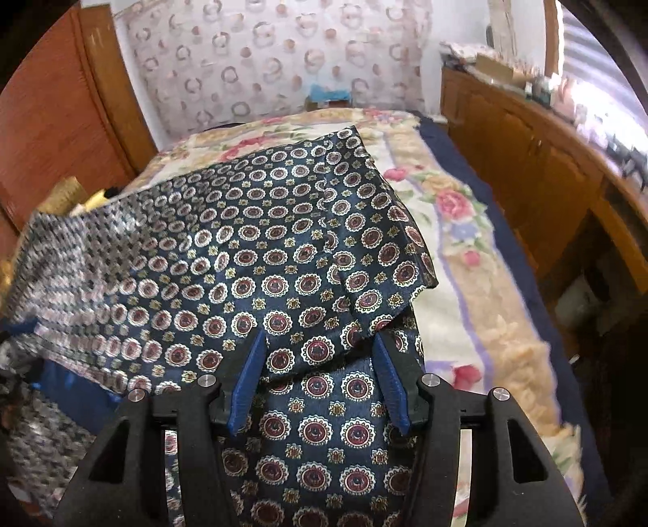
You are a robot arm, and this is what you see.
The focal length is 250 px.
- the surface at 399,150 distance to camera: 80.9 centimeters
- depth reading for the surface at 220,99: 155.2 centimeters
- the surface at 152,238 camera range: 18.2 centimeters
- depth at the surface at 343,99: 146.6 centimeters
